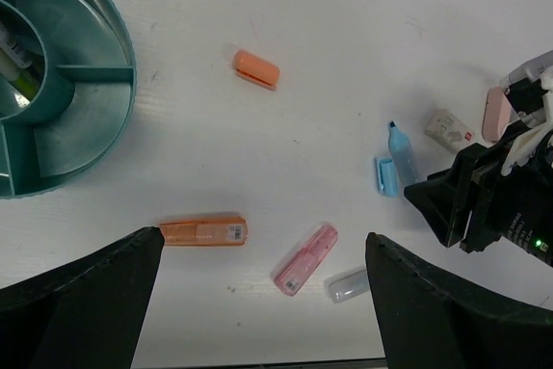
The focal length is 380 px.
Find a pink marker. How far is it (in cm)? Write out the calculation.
Position in the image: (309, 257)
Edge pixels: (281, 289), (336, 230)
Span in pixels = √((336 - 281)² + (289 - 230)²) = 81 px
True span ≈ 8.5 cm
Distance = focal length × true span / span in pixels = 380 × 8.5 / 81 = 39.9 cm
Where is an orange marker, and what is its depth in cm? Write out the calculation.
Position in the image: (213, 230)
Edge pixels: (202, 218), (204, 245)
Span in pixels = √((204 - 202)² + (245 - 218)²) = 27 px
True span ≈ 2.5 cm
Distance = focal length × true span / span in pixels = 380 × 2.5 / 27 = 35.2 cm
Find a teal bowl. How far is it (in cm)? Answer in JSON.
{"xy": [29, 146], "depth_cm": 25.6}
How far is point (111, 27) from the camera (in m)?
0.27
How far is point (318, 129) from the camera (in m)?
0.38
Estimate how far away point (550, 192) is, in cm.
27.1
